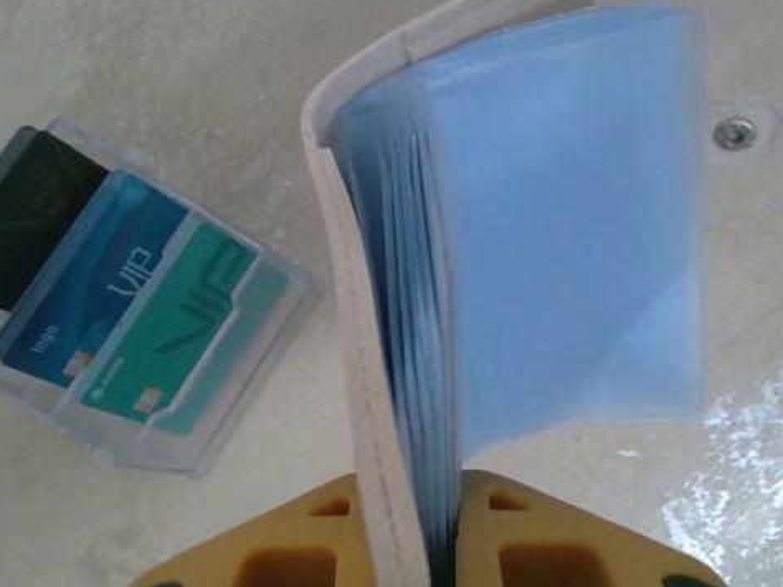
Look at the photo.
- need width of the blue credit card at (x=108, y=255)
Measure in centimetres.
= 3.6
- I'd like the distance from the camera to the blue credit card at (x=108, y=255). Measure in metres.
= 0.258
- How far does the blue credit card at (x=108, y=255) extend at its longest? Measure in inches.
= 3.4
